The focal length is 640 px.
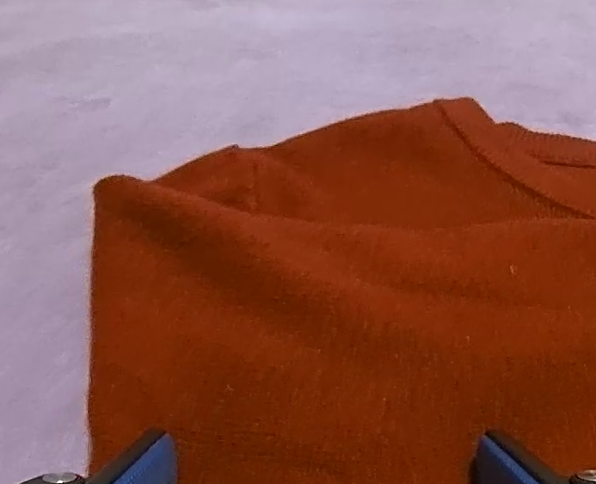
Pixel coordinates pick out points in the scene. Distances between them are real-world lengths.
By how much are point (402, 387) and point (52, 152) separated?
215 millimetres

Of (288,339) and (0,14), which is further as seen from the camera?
(0,14)

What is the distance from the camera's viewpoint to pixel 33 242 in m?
0.245

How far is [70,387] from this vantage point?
190mm

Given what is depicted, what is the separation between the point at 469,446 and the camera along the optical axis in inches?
5.79

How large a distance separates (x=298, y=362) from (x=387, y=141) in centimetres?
13.4

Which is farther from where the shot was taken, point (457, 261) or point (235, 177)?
point (235, 177)

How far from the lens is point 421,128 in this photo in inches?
10.94

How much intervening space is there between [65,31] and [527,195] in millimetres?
335

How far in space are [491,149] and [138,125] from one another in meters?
0.169

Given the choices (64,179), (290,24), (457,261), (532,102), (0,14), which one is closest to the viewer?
(457,261)

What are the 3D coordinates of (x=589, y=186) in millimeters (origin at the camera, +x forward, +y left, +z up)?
(252, -122, 25)

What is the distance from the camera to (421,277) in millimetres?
195

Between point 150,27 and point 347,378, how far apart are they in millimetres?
328

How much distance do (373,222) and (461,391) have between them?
9.2 cm

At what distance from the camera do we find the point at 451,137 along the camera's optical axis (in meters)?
0.274

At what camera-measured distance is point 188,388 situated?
0.167 metres

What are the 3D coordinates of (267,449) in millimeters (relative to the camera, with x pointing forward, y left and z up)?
(149, 8, -49)

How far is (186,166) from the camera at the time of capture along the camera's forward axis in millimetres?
270

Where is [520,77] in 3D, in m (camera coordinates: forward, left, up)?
(0.347, -0.126, 0.096)

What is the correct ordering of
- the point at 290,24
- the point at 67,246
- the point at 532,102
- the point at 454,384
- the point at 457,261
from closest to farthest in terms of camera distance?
the point at 454,384 < the point at 457,261 < the point at 67,246 < the point at 532,102 < the point at 290,24

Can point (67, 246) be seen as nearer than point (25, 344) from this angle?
No

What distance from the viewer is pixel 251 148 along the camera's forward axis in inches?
10.83
